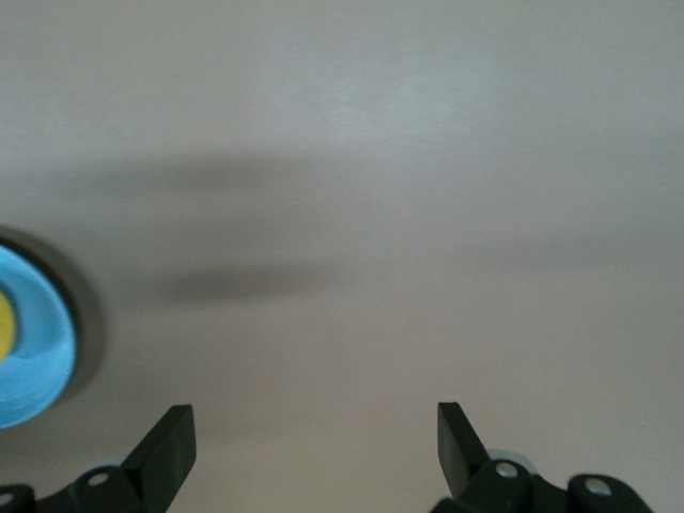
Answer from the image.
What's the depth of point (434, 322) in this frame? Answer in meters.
0.430 m
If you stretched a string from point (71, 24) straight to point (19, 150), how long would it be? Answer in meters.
0.116 m
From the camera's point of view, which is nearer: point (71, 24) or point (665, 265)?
point (71, 24)
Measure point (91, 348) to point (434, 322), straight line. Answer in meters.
0.349 m
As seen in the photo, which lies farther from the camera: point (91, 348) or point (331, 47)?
point (91, 348)
